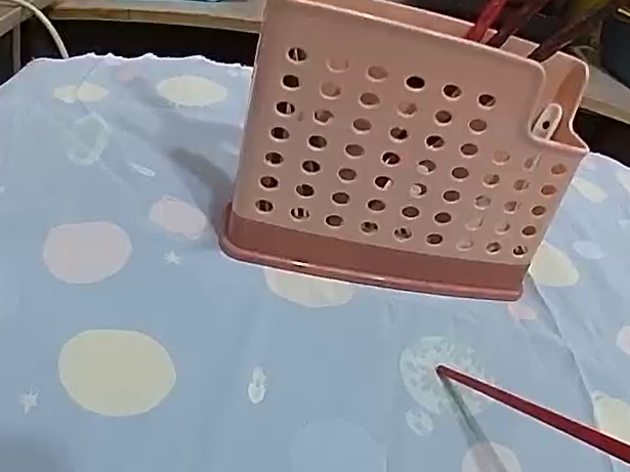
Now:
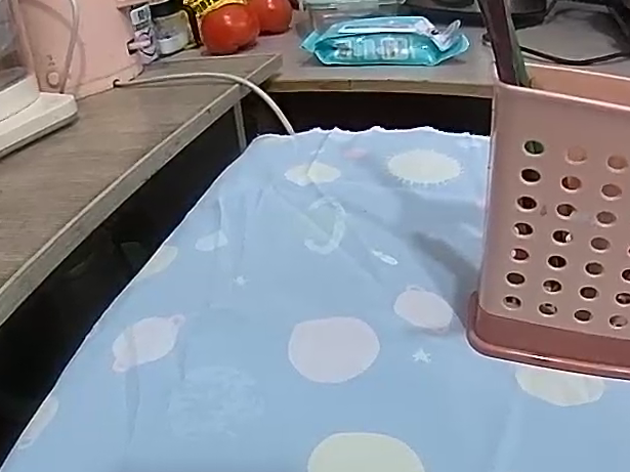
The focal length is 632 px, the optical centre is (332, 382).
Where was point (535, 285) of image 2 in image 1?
[287, 189]
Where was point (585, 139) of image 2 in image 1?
[347, 49]
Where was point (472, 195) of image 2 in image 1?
[235, 118]
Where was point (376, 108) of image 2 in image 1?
[152, 37]
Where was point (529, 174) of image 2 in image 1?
[289, 80]
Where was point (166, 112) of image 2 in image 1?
out of view
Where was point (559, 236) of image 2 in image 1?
[315, 141]
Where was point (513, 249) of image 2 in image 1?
[268, 153]
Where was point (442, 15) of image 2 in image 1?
out of view
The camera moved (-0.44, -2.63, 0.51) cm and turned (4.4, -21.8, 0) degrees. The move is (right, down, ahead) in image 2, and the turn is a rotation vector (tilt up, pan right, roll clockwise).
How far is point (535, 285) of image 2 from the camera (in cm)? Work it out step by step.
In image 1: (287, 189)
Lens distortion: too large to triangulate
Estimated depth: about 30.2 cm
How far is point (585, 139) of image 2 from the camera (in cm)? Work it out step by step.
In image 1: (347, 49)
Lens distortion: too large to triangulate
Estimated depth: about 24.4 cm
